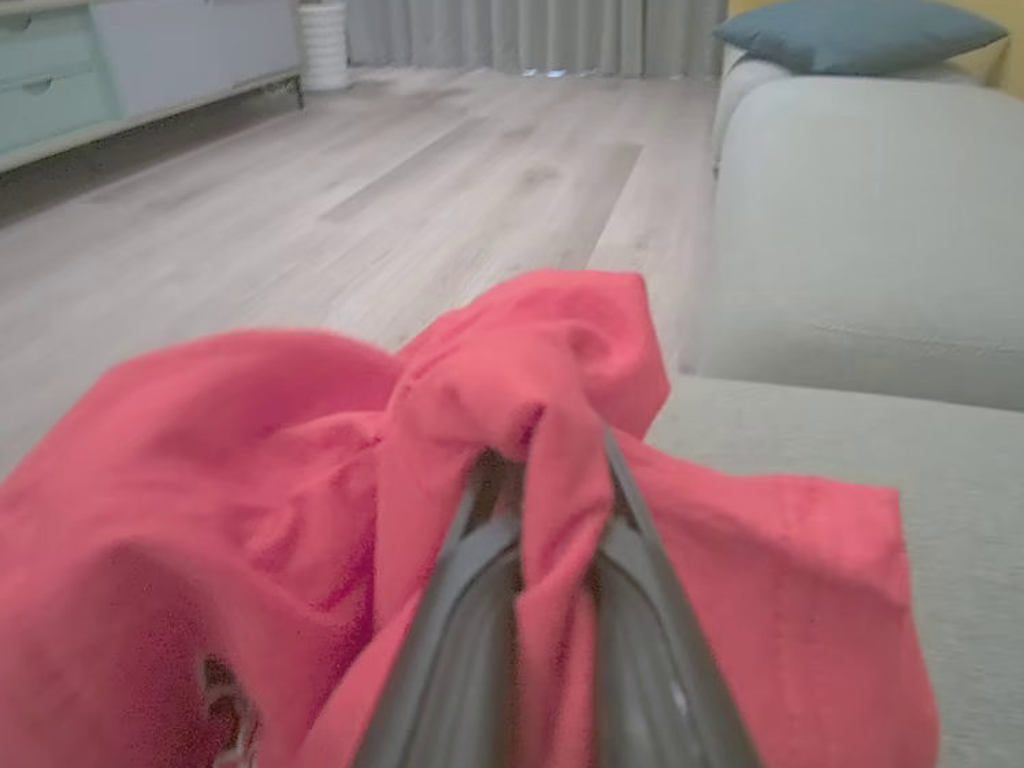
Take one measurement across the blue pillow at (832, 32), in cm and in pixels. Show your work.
Actual span ~ 64.3 cm
Edges: (716, 32), (1006, 32)
Span in the image = 1006 - 716 = 290 px
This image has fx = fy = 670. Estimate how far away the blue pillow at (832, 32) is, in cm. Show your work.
Depth = focal length * actual span / span in the image = 670 * 64.3 / 290 = 148.6 cm
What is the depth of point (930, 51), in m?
1.43
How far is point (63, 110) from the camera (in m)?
1.79
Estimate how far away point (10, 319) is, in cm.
127.7
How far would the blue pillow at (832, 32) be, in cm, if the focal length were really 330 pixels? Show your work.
Depth = focal length * actual span / span in the image = 330 * 64.3 / 290 = 73.2 cm
